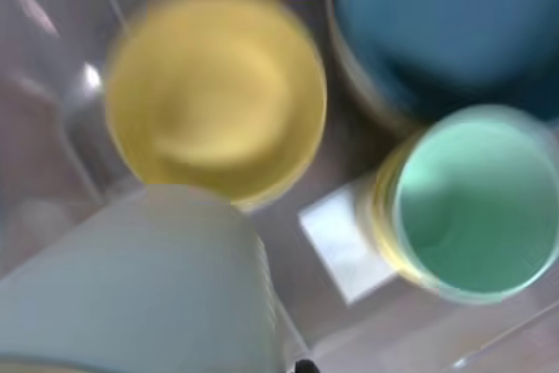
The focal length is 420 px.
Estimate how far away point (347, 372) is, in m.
0.31
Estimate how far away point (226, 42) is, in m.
0.27
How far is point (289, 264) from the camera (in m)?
0.30
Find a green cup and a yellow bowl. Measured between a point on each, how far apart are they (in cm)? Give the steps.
Green cup: at (481, 204), depth ≈ 24.2 cm
Yellow bowl: at (214, 102), depth ≈ 27.6 cm
Gap across the image ≈ 17.2 cm
Depth gap = 27.6 - 24.2 = 3.4 cm
Total distance = √(gap across the image² + depth gap²) = √(17.2² + 3.4²) = 17.5 cm
